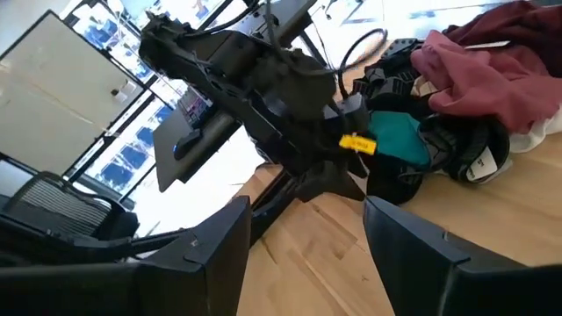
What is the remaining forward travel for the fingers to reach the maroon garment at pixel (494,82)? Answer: 260mm.
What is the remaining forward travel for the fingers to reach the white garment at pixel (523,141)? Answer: 249mm.
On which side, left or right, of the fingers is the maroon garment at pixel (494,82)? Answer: Right.
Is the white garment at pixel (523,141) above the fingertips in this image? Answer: Yes.
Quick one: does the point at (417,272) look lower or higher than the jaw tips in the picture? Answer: Lower.
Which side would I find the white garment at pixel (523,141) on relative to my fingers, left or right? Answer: Right.
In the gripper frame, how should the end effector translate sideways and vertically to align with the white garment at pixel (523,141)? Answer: Right: 292mm, down: 52mm.
